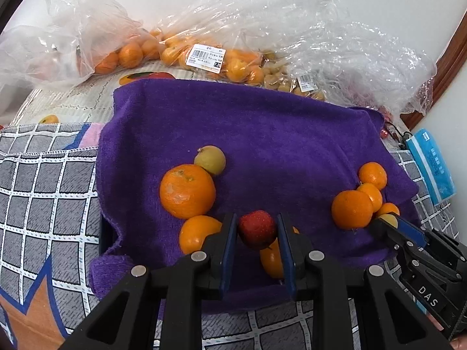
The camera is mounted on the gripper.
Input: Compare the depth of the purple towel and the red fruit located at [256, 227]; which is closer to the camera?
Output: the red fruit
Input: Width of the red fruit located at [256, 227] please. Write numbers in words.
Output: twenty-two millimetres
